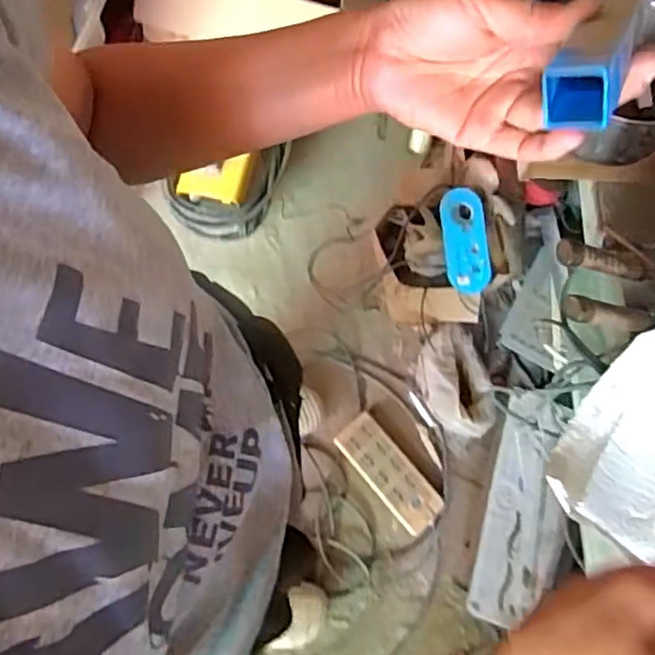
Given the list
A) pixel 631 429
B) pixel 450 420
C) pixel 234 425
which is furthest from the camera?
pixel 450 420

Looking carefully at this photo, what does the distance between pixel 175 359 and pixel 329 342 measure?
1.109 m

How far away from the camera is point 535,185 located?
1.267 meters

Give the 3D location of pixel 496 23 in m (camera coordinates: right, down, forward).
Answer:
(0.082, -0.147, 0.292)

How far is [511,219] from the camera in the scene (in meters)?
1.170

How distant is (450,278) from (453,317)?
11.2 cm

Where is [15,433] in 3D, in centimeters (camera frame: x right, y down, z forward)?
(-10.1, 3.2, 21.7)

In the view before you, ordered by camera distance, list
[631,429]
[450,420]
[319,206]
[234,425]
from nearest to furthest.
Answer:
[234,425] → [631,429] → [450,420] → [319,206]

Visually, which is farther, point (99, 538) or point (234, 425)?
point (234, 425)

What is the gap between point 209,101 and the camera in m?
0.364

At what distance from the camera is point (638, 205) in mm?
986

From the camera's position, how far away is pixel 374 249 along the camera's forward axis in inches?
57.40

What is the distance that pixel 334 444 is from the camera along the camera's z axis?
133.5 centimetres

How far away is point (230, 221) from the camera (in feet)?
4.354

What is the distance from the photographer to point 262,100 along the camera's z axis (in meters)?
0.351

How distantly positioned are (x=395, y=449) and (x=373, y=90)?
106.2 cm

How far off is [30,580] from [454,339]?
1.170 meters

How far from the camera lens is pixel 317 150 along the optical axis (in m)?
1.481

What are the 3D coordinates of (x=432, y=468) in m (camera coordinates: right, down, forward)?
(0.202, 0.259, 1.325)

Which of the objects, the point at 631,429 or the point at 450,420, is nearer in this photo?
the point at 631,429

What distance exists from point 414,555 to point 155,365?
114.3 centimetres

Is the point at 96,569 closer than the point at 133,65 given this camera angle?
Yes

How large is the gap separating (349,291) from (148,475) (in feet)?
3.861
